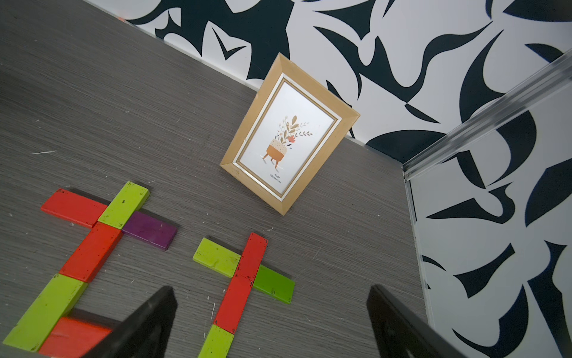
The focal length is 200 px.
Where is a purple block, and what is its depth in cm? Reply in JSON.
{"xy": [144, 228], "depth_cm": 26.4}
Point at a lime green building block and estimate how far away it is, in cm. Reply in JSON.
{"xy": [271, 282], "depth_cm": 28.7}
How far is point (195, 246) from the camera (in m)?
0.289
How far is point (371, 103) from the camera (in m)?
0.493
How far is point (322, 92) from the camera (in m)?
0.279
